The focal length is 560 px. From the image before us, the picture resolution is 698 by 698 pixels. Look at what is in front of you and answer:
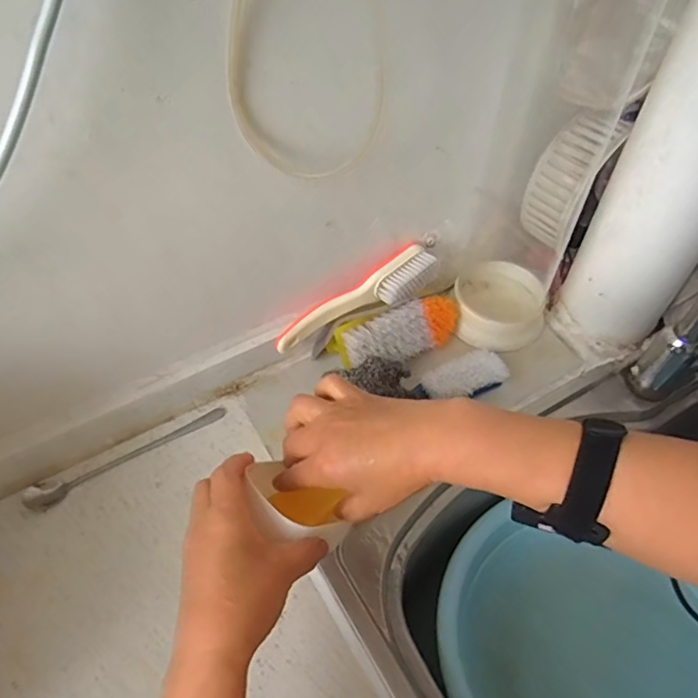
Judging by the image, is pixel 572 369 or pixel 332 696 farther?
pixel 572 369

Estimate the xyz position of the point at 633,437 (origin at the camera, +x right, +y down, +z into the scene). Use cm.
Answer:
(16.6, 5.2, 32.8)

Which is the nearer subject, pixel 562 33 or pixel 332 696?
pixel 332 696

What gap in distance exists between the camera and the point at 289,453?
433 mm

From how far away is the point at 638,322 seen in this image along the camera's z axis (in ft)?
1.973

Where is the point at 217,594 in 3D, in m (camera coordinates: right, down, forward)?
(-0.074, 0.139, 0.311)

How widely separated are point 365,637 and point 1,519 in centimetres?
34.4

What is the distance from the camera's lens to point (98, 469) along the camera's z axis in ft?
1.753

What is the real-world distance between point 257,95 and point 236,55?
3.2cm

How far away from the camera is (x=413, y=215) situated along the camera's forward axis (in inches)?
23.77

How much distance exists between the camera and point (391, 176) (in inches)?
21.49

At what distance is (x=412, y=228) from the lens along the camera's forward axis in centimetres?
61.7

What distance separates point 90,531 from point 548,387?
475 millimetres

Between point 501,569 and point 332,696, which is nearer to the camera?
point 332,696

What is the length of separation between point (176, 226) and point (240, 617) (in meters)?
0.302

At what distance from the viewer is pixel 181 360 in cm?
55.9

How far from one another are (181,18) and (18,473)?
1.345ft

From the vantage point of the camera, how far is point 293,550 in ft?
1.199

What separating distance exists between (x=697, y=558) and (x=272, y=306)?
412 mm

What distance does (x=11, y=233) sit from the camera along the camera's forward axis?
0.388 metres

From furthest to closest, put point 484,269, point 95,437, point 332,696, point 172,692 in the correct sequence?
1. point 484,269
2. point 95,437
3. point 332,696
4. point 172,692

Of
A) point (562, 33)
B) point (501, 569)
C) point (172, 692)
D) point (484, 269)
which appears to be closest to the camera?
point (172, 692)

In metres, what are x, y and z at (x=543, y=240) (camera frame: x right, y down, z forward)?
(0.218, -0.121, 0.641)
